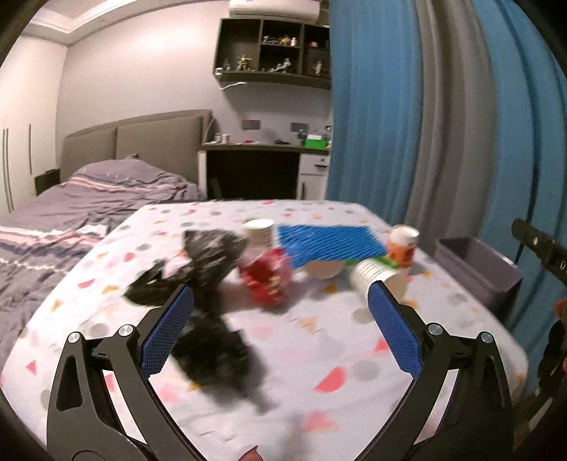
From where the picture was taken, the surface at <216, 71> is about 133.8 centimeters away.
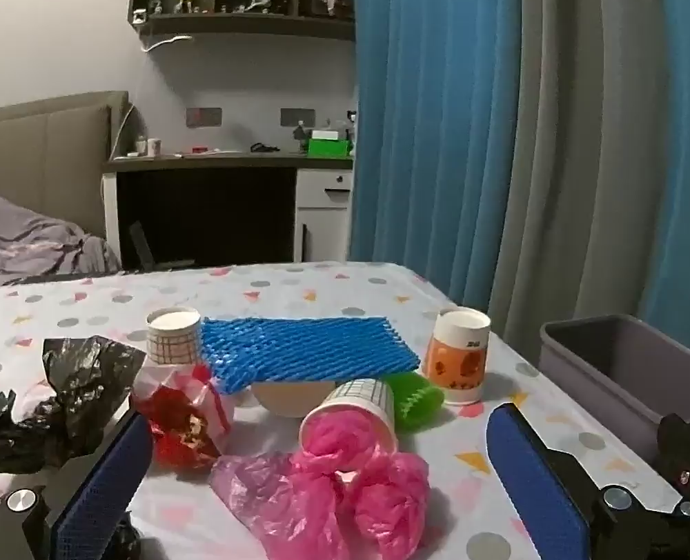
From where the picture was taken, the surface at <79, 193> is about 146.6 centimeters away.
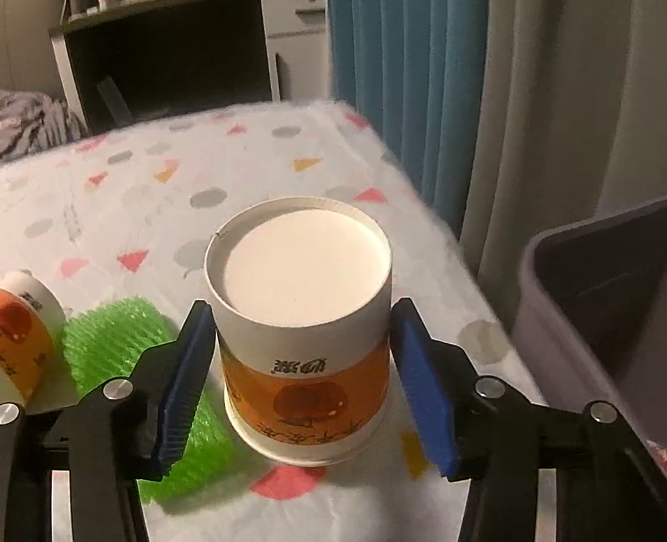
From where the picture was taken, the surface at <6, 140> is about 90.4 centimeters away.
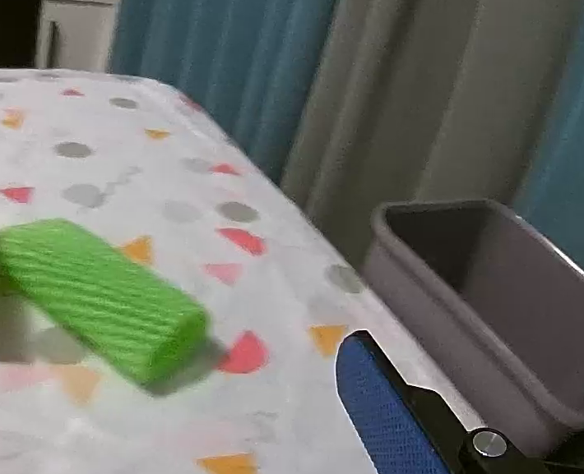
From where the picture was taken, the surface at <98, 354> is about 23.1 centimeters away.
